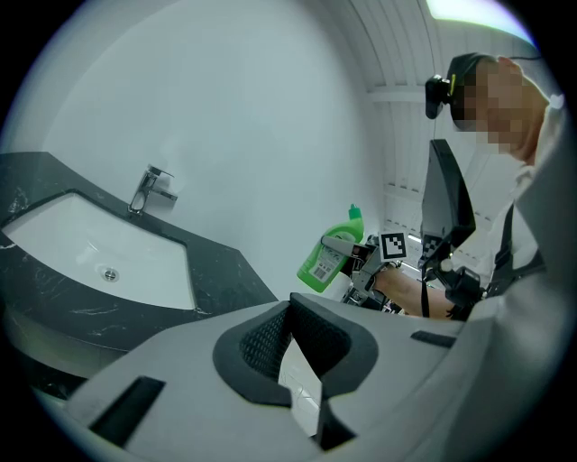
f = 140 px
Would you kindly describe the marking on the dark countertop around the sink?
The dark countertop has thin, pale veins like those in marble.

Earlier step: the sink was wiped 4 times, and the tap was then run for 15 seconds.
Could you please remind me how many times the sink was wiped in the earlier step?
The sink was wiped 4 times.

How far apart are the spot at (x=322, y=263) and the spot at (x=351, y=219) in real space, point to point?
Best guess: 13.3 centimetres.

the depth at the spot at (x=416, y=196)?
Approximately 202.6 centimetres.

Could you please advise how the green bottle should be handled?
Keep it upright and grip it firmly.

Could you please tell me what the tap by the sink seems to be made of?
Shiny chrome-coloured metal

